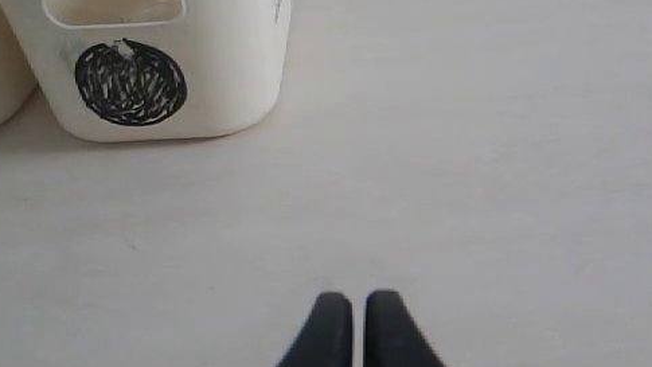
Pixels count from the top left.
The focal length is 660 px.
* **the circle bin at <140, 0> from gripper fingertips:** 17.0 in.
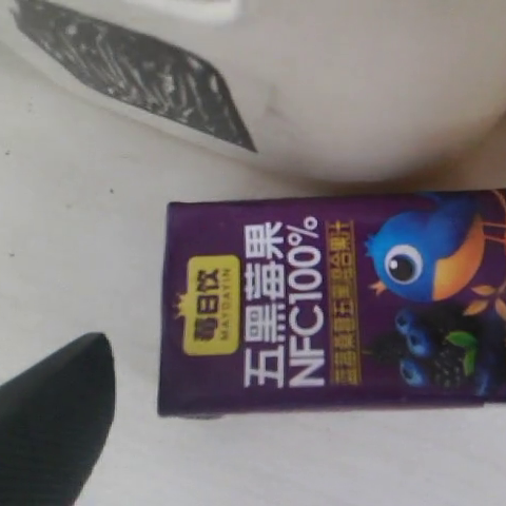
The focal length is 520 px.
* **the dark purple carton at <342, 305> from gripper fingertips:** 0.6 in.
